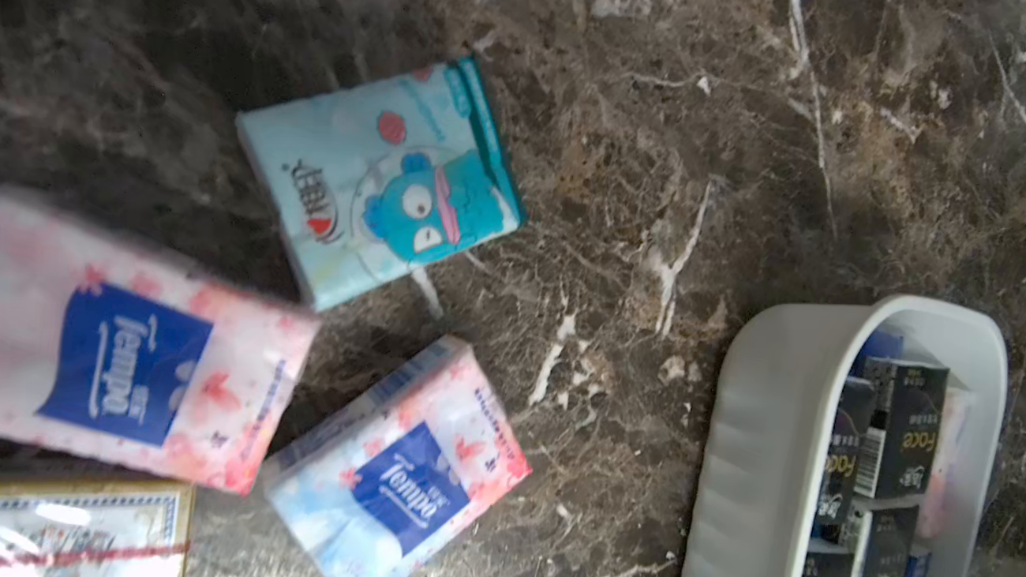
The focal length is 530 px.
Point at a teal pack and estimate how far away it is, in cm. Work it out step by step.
Position in the image: (384, 180)
Edge pixels: (278, 214), (500, 142)
Size in pixels = √((500 − 278)² + (214 − 142)²) = 233 px
Real size ≈ 6.9 cm
Depth = focal length × real size / size in pixels = 530 × 6.9 / 233 = 15.7 cm
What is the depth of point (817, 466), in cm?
20.8
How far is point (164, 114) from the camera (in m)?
0.15
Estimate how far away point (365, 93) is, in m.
0.15
